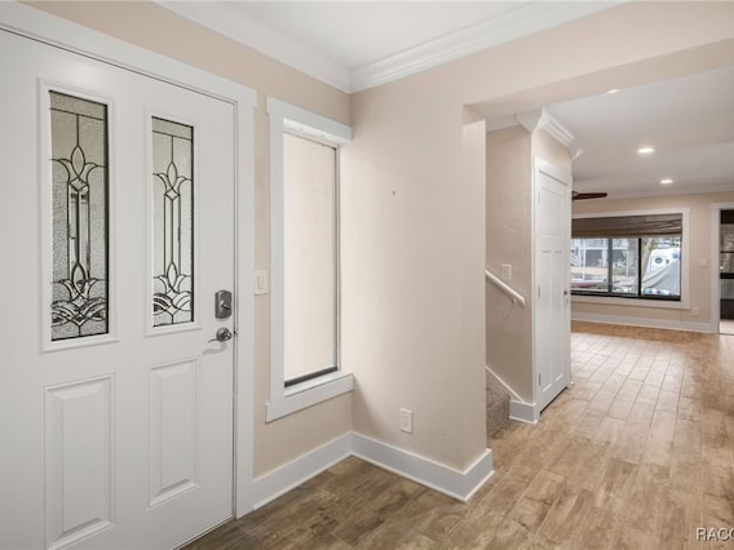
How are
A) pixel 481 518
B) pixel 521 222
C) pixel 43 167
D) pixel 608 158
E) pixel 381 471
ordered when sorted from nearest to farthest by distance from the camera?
pixel 43 167 < pixel 481 518 < pixel 381 471 < pixel 521 222 < pixel 608 158

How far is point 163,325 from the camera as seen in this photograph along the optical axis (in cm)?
182

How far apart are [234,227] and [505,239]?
2.17 m

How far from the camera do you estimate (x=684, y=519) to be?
78.4 inches

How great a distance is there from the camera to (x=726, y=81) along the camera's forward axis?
8.66 feet

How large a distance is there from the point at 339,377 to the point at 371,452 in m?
0.50

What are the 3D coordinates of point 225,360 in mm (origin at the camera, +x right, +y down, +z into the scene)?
(-672, 409, 2028)

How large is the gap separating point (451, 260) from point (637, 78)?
114cm

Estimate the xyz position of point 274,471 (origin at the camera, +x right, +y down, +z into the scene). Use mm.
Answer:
(-485, 1040, 2239)

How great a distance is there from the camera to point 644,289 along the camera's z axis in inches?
309

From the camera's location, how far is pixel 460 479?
222cm

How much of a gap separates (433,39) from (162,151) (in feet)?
4.64

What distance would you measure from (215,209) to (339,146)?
102cm

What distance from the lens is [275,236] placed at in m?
2.22

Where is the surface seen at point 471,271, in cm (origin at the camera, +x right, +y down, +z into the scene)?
(56, -2, 227)

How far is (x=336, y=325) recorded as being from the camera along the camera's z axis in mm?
2749

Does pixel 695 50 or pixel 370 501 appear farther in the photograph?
pixel 370 501

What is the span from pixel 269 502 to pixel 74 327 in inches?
50.8

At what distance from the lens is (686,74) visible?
176cm

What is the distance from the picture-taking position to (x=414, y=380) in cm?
241

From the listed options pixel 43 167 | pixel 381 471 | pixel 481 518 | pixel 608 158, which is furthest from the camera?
pixel 608 158

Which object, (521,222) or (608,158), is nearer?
(521,222)

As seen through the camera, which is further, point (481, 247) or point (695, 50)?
point (481, 247)
